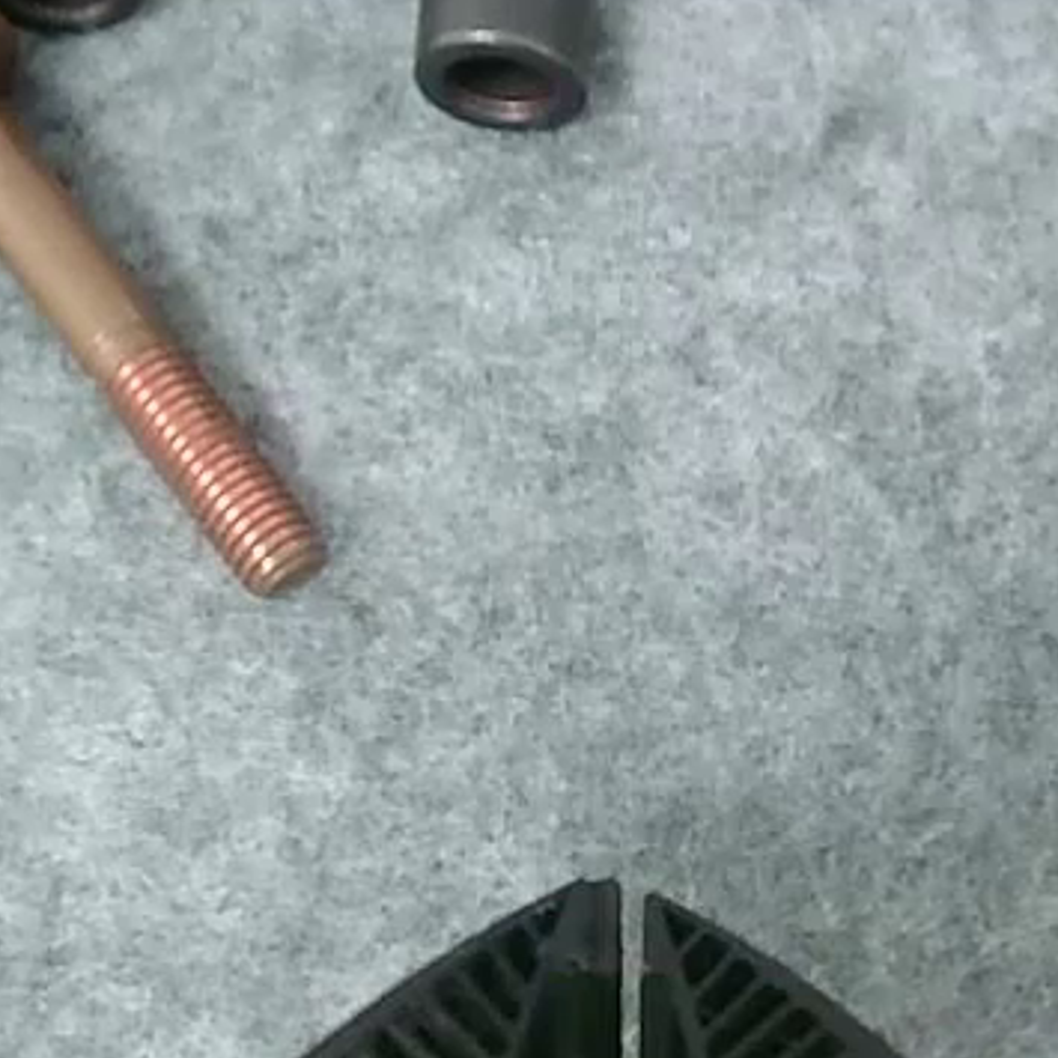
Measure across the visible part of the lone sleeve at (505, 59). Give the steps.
True size: about 1.6 cm
Edges: (415, 59), (573, 59)
Apparent size = 573 - 415 = 158 px
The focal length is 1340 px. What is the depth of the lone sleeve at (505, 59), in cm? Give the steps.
Distance = focal length * true size / apparent size = 1340 * 1.6 / 158 = 13.6 cm
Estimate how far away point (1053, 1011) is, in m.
0.138
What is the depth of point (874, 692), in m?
0.142
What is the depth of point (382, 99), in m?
0.149
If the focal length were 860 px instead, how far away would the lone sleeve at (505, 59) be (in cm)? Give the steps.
Distance = focal length * true size / apparent size = 860 * 1.6 / 158 = 8.7 cm
